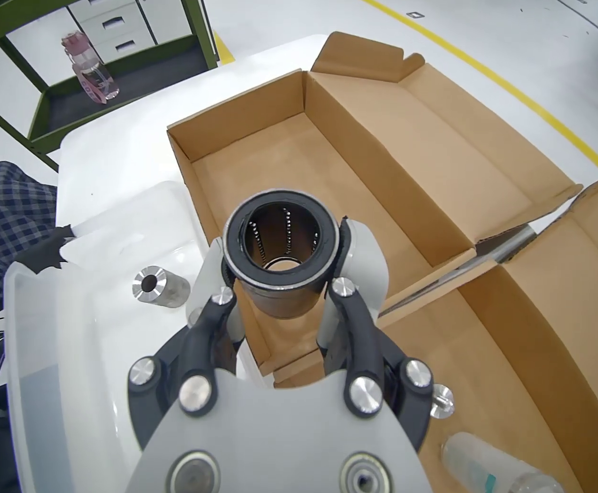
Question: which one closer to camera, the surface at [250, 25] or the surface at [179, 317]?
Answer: surface at [179, 317]

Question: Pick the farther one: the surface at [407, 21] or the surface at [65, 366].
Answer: surface at [407, 21]

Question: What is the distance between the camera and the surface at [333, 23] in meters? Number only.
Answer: 1.536

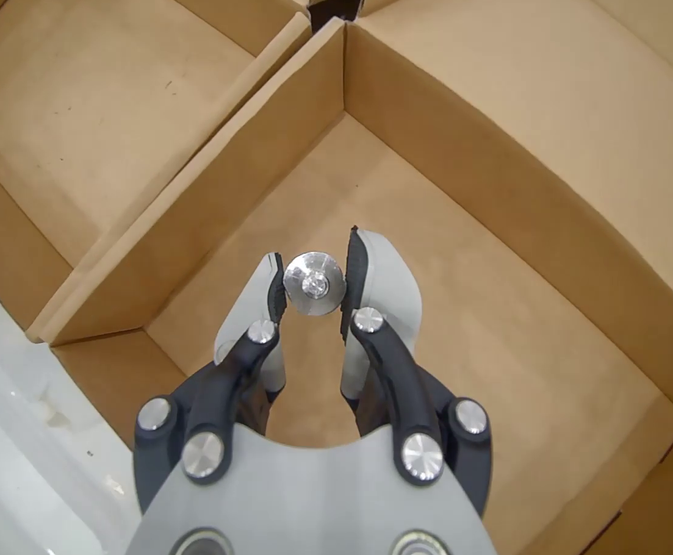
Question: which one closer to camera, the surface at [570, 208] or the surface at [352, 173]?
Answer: surface at [570, 208]

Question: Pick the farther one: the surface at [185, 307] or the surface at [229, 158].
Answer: surface at [185, 307]

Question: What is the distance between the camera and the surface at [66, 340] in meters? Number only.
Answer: 0.137

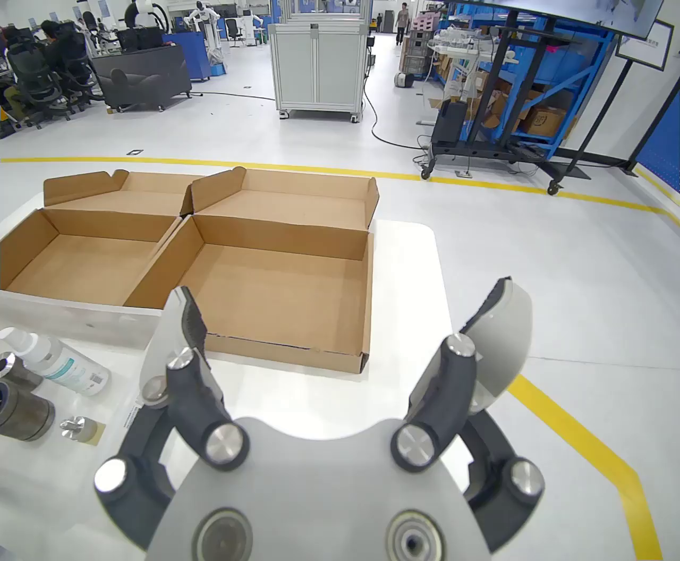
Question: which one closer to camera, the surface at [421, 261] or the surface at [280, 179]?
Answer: surface at [421, 261]

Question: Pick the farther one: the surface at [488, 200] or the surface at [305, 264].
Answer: surface at [488, 200]

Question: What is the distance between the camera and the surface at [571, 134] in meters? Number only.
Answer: 1.890

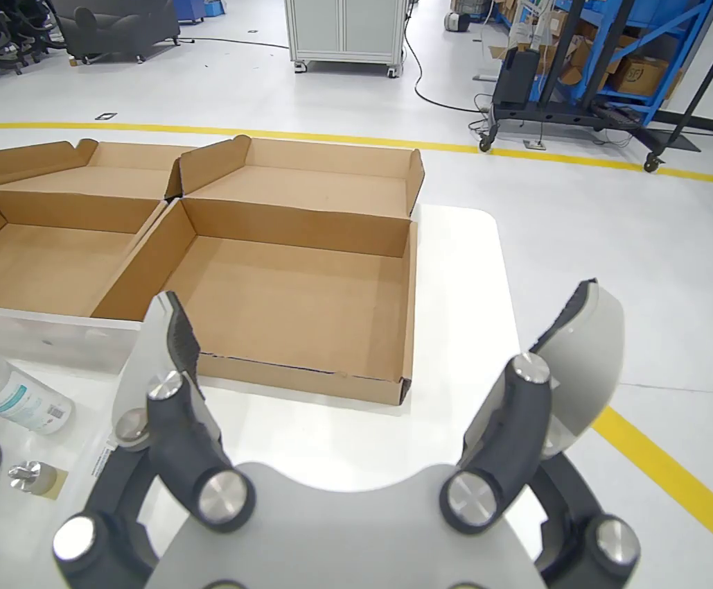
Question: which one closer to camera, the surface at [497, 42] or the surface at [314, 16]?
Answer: surface at [314, 16]

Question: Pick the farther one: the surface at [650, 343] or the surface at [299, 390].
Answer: surface at [650, 343]

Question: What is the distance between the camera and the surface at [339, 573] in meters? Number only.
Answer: 0.052

